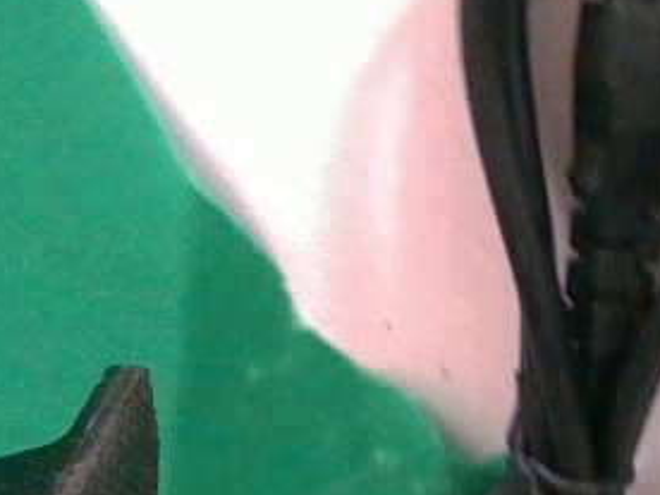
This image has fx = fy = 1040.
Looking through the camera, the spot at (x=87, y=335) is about 8.3 inches away.
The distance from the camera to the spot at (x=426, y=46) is 6.7 inches.
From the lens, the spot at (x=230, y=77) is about 7.2 inches away.
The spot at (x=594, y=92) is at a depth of 5.7 inches.
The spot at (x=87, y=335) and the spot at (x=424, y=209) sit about 3.0 inches from each other.
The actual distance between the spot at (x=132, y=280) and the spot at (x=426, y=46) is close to 2.9 inches.
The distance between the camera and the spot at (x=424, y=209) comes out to 7.0 inches.
